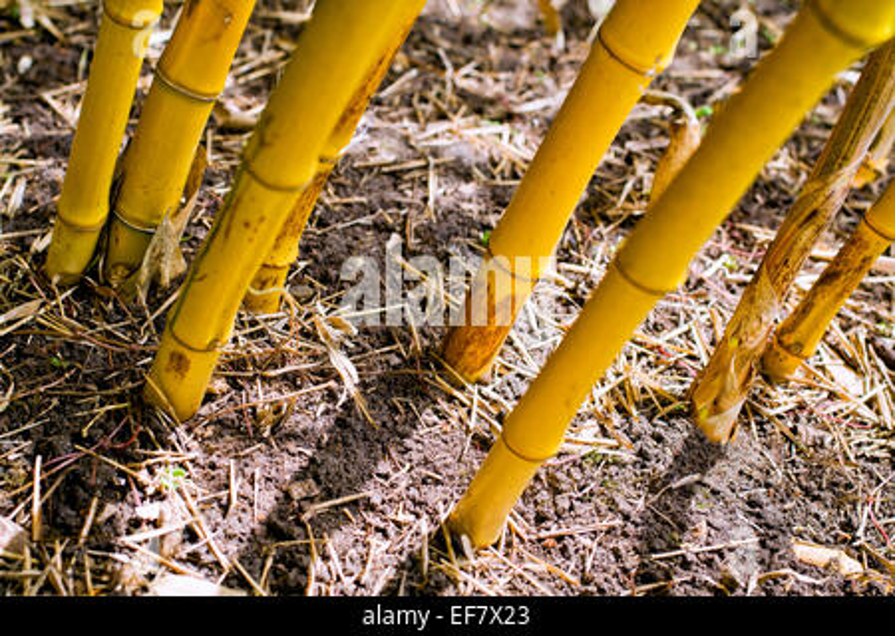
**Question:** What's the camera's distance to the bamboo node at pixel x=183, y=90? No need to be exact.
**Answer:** Approx. 32 inches.

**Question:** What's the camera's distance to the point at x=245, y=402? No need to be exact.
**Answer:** Approx. 34 inches.

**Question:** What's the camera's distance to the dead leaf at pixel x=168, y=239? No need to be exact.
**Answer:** Approx. 35 inches.

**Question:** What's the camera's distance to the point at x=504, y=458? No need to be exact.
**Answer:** Approx. 31 inches.

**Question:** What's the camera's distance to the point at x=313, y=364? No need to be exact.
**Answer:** Approx. 35 inches.

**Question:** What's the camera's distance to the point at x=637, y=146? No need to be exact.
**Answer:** Approx. 46 inches.

